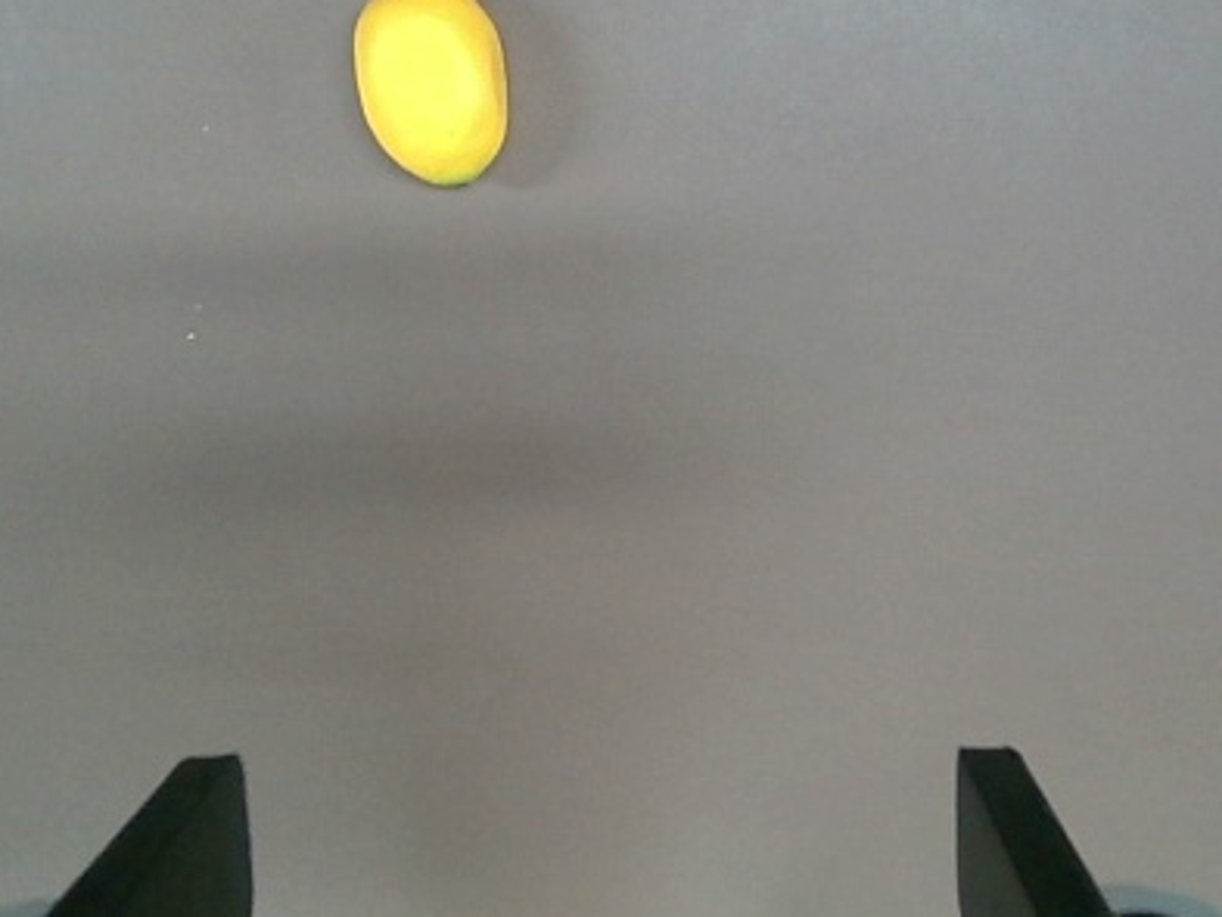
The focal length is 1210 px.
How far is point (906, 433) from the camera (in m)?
0.57
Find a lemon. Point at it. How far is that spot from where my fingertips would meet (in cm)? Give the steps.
Where the fingertips would meet: at (603, 772), depth ≈ 16.4 cm
Lemon: at (430, 48), depth ≈ 48.4 cm
Forward = object depth - fingertip depth = 48.4 - 16.4 = 32.0 cm
Right of the fingertips ≈ -9.1 cm
Down from the fingertips ≈ -17.5 cm
Straight-line distance = √(forward² + right² + down²) = √(32.0² + (-9.1)² + (-17.5)²) = 37.6 cm
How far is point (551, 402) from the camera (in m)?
0.57
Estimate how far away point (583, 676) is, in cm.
59.8
